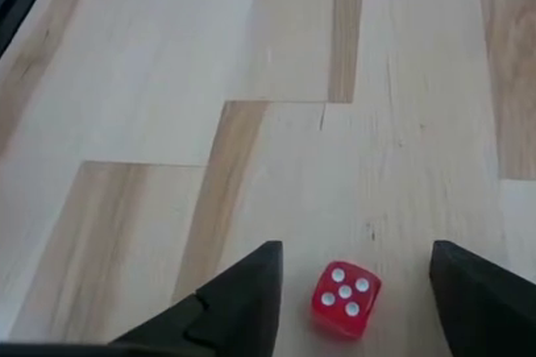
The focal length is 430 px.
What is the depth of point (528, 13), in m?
0.15
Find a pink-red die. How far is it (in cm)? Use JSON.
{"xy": [348, 287], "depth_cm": 10.5}
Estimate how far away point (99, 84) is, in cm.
15.6
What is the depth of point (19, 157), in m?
0.15
